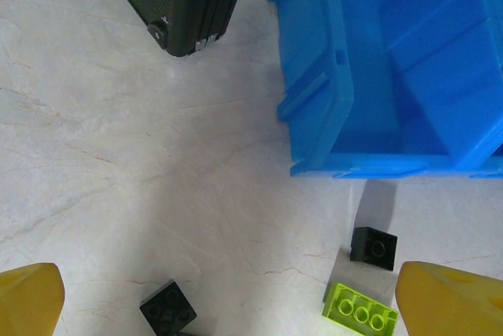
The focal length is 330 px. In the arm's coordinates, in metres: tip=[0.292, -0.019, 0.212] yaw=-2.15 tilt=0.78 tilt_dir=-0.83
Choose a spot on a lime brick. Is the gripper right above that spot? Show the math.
Lime brick: at (361, 313)
Going straight down, the gripper lands at: (171, 265)
Error right in the picture ~ 0.165 m
Error up in the picture ~ -0.042 m
Picture right, in the arm's axes = (cos(yaw), sin(yaw)) = (cos(-2.15), sin(-2.15)) = (-0.547, -0.837)
Picture up, in the arm's axes = (-sin(yaw), cos(yaw)) = (0.837, -0.547)
Move = error right * picture right + error up * picture up = 0.165 * (-0.547, -0.837) + (-0.042) * (0.837, -0.547) = (-0.125, -0.115) m
New position = tip + move = (0.292, -0.019) + (-0.125, -0.115) = (0.167, -0.134) m
Length of the move = sqrt((-0.125)**2 + (-0.115)**2) = 0.170 m
Lined up (within 0.02 m)? 0.170 >= 0.02, so no
